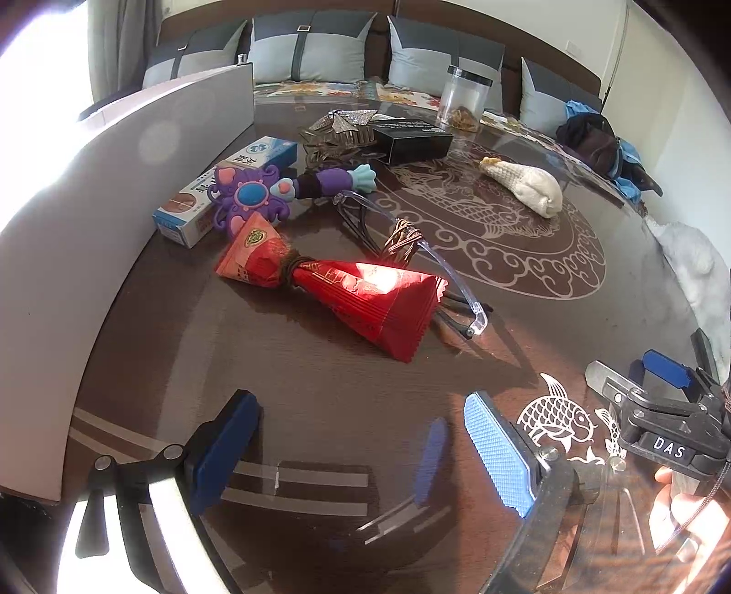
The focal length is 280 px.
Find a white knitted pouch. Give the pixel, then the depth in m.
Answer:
(526, 185), 0.238 m

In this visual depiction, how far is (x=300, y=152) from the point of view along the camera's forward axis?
0.863 ft

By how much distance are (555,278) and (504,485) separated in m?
0.191

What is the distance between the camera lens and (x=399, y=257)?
16.0 cm

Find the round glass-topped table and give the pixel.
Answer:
(526, 320)

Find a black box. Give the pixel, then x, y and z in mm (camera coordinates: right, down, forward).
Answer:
(416, 140), at (61, -183, 247)

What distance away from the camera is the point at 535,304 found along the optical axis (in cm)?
17.3

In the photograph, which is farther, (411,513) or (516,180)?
(516,180)

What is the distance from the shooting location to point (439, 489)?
10.4 cm

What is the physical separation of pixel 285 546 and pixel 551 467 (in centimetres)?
10.3

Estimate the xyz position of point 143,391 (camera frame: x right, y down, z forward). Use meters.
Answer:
(-0.111, 0.039, 0.111)

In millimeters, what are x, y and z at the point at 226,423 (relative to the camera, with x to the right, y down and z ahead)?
(-45, 37, 85)

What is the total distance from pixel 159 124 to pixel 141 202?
0.066 metres

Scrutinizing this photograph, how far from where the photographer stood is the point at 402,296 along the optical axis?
127 mm

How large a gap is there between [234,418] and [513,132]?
3.884 feet

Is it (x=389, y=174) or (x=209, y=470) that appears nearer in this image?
(x=209, y=470)

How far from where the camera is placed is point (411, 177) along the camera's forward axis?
0.821ft

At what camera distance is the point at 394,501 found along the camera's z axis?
100 millimetres

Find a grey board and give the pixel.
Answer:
(92, 220)

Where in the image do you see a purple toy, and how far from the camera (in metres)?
(256, 197), 0.164 metres

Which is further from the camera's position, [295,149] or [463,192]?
[463,192]

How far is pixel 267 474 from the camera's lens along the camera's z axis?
0.332 feet

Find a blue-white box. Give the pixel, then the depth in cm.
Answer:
(187, 207), 15.9 cm
